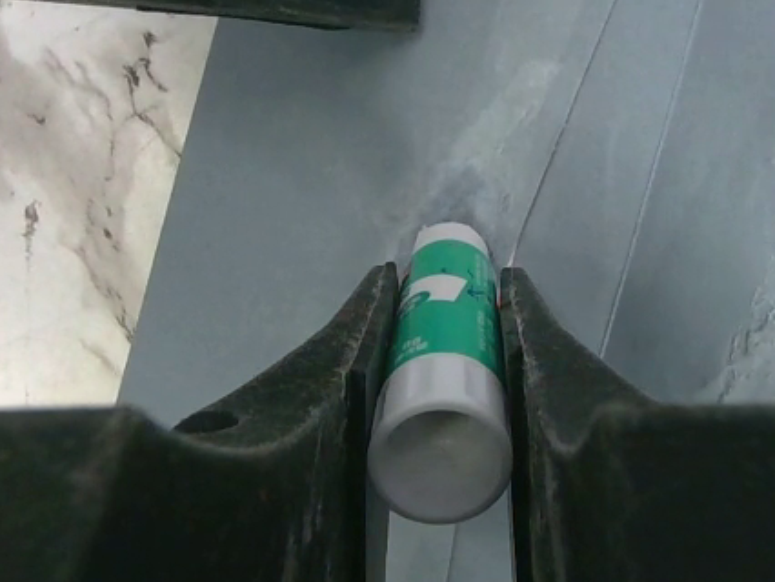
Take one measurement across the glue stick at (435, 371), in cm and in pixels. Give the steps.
Physical size ≈ 1.8 cm
Edge pixels: (388, 364), (501, 383)
Size in the image = sqrt((501 - 388)^2 + (383 - 364)^2) = 115 px
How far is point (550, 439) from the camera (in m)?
0.065
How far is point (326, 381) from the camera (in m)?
0.088
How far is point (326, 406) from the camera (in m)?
0.079
